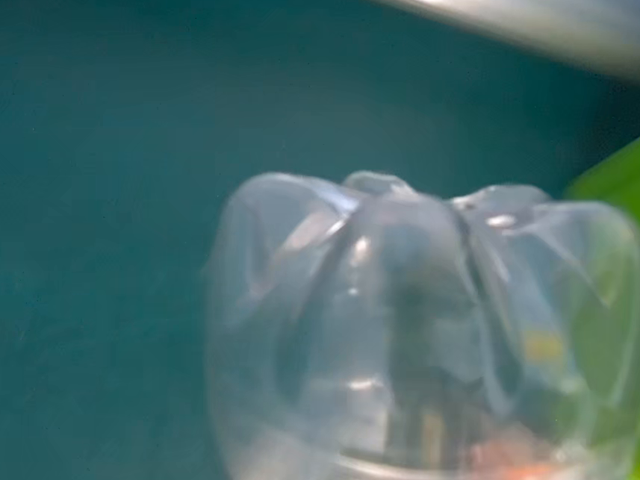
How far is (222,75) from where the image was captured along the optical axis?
0.35 meters

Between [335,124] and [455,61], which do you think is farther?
[455,61]

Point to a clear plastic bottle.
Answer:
[418,351]

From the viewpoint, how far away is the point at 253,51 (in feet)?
1.18

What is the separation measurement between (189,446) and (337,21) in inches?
11.18

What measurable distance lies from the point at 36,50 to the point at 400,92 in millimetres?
227

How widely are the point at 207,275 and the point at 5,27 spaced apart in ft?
0.58

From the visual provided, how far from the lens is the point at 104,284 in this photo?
0.31 m

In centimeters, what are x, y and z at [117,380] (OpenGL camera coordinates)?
(-11.3, -7.6, -30.6)

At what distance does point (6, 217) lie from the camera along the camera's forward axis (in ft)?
1.03

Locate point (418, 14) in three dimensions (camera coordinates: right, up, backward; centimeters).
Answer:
(7.8, 15.9, -38.8)

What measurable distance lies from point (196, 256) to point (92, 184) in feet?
0.23

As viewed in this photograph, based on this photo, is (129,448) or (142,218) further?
(142,218)

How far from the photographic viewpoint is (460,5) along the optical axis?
0.37m

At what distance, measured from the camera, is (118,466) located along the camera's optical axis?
29.7 cm

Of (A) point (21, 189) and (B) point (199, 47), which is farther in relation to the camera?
(B) point (199, 47)

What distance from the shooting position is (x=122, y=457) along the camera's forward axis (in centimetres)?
29.8

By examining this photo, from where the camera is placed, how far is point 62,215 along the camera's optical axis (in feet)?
1.04
